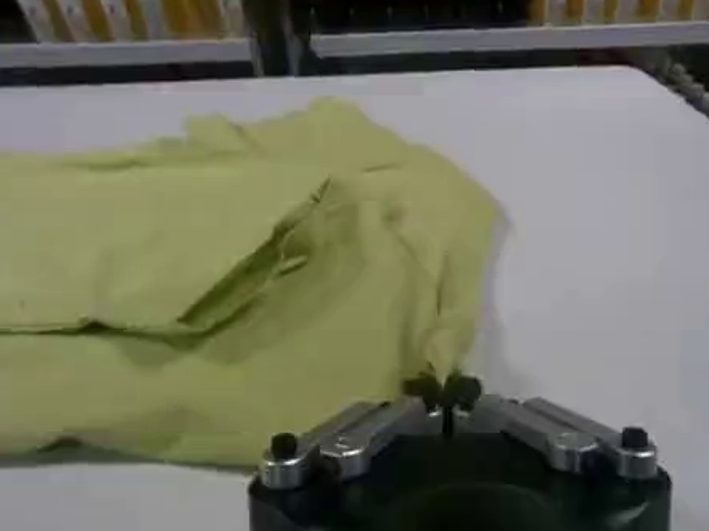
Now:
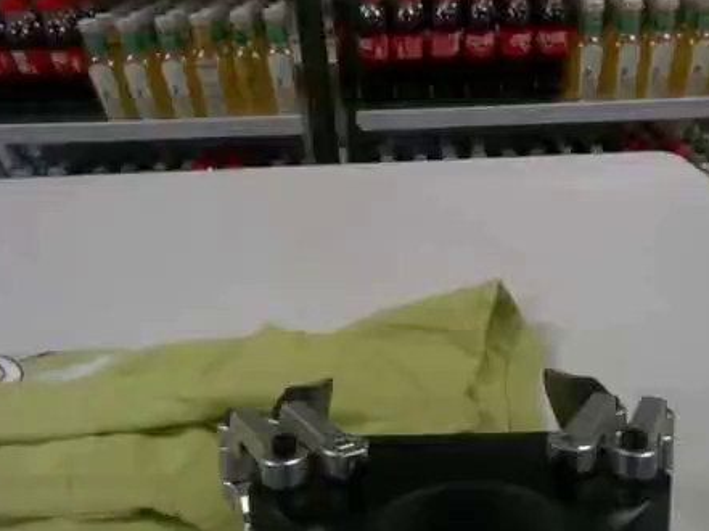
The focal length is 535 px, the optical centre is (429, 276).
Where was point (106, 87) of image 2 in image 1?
[32, 4]
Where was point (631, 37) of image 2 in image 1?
out of view
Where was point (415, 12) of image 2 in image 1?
out of view
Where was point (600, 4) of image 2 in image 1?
out of view
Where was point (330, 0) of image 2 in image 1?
out of view
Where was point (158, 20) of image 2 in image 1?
out of view
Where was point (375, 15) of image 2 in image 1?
out of view
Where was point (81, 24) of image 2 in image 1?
out of view
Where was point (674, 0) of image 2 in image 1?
out of view
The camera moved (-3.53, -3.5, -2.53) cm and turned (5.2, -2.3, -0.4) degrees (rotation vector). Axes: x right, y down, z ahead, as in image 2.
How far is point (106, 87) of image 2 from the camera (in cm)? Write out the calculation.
In image 1: (32, 4)
Lens distortion: small
Without the rotation = (32, 4) rotated by (-5.2, 2.3, 0.4) degrees = (81, 67)
Shift in x = 81 − 106 = -25 px
Pixels from centre = 81 − 429 = -348 px
Depth = (focal length × move right − pixels from centre × move ahead) ÷ shift = (535 × (-3.53) − (-348) × (-2.53)) ÷ (-25) = (-1888.55 − 880.44) ÷ (-25) = -2768.99 ÷ (-25) = 110.8 cm
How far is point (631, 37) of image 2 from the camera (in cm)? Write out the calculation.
In image 1: out of view, so can't triangulate
Depth by eye ≈ 105.6 cm
